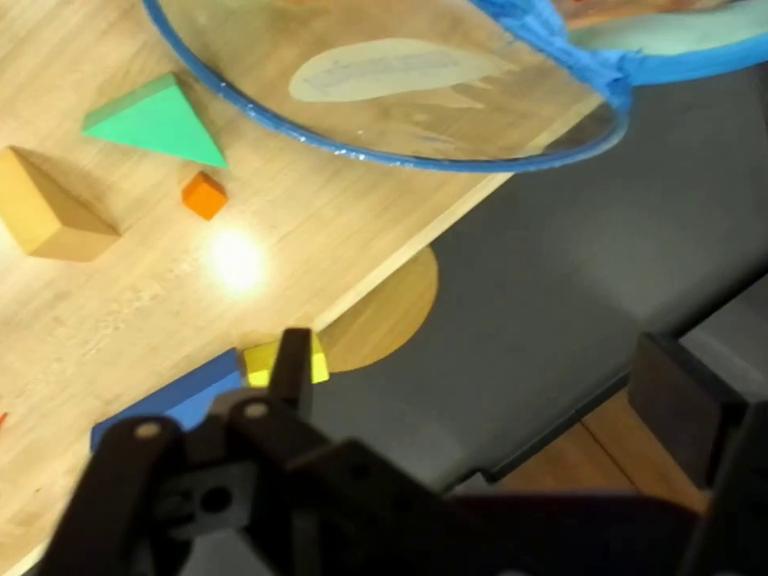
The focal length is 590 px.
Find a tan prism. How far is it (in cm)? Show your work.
Position in the image: (42, 211)
Edge pixels: (17, 243), (62, 187)
Size in pixels = √((62 − 17)² + (243 − 187)²) = 72 px
True size ≈ 5.3 cm
Distance = focal length × true size ÷ size in pixels = 590 × 5.3 ÷ 72 = 43.4 cm
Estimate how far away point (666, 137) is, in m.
2.03
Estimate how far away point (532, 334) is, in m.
2.36
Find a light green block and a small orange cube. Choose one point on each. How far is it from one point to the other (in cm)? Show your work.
Light green block: at (158, 126), depth ≈ 41.4 cm
Small orange cube: at (204, 196), depth ≈ 46.8 cm
Difference in the image plane ≈ 4.4 cm
Depth difference = 46.8 − 41.4 = 5.4 cm
Straight-line distance = √(difference in the image plane² + depth difference²) = √(4.4² + 5.4²) = 7.0 cm
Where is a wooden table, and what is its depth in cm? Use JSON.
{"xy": [158, 297], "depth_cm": 52.9}
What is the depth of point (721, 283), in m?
2.62
